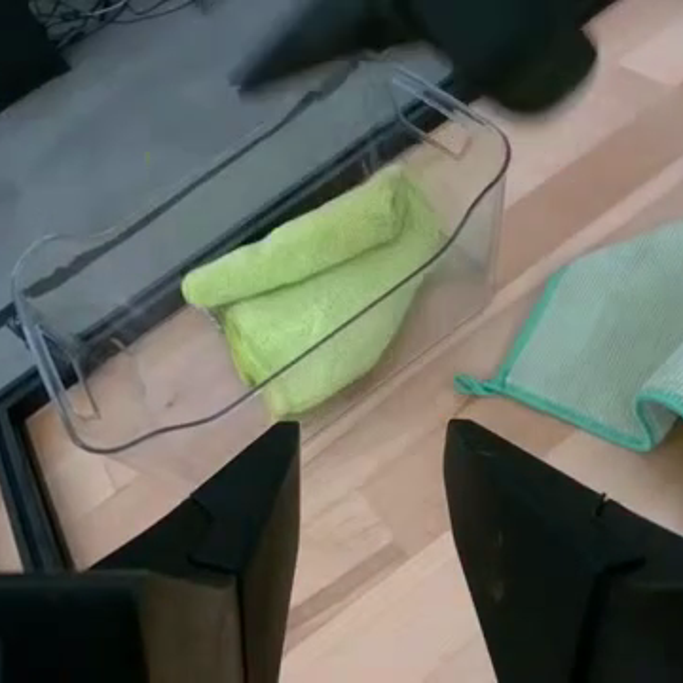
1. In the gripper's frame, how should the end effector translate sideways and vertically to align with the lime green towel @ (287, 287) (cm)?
left by 2.3 cm, down by 4.1 cm
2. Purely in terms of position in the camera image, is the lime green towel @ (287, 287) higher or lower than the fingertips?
higher
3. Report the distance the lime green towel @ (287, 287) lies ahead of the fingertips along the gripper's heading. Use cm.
27.8 cm
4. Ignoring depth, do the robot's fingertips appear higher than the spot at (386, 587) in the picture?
yes
